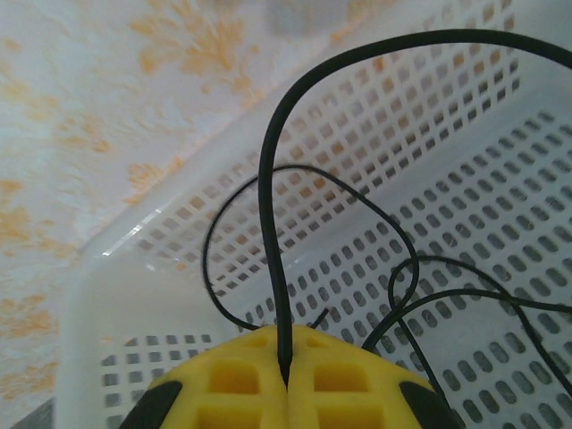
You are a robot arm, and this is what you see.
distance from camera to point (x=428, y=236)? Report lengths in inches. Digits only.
9

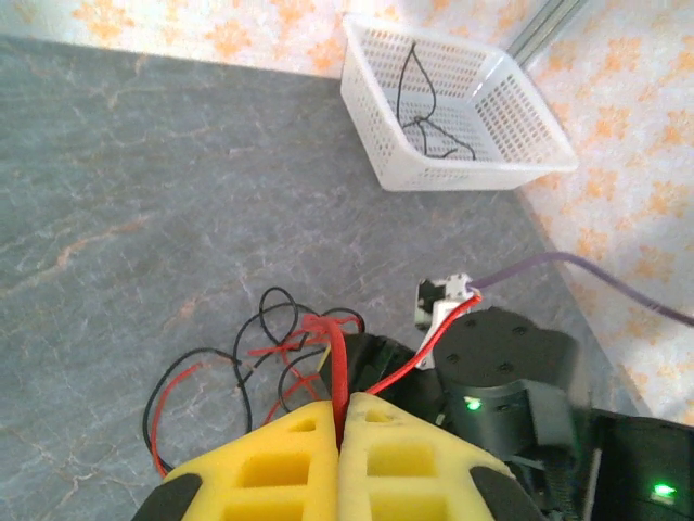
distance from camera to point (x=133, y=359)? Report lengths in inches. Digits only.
14

